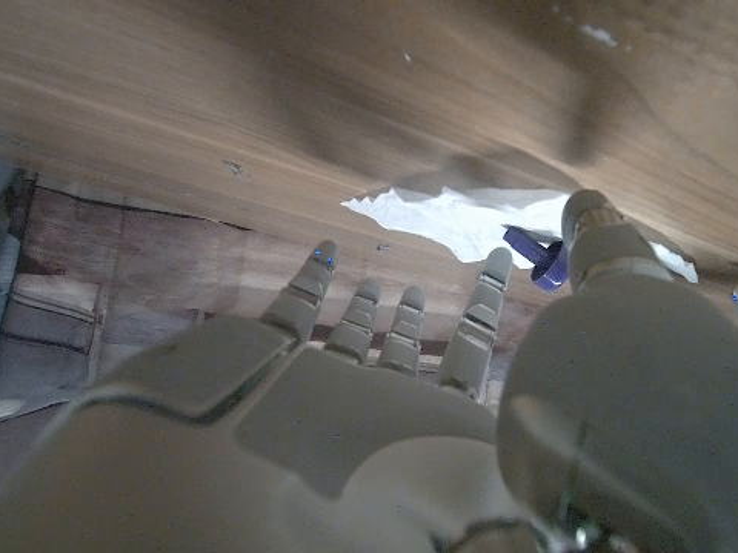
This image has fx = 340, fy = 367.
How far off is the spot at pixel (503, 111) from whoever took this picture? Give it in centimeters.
11.3 cm

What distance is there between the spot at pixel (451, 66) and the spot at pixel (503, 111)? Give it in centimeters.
2.5 cm

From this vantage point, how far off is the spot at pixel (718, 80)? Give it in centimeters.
7.4 cm

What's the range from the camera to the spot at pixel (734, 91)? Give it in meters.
0.074 m

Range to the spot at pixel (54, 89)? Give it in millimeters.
227 mm

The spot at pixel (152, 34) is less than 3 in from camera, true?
No

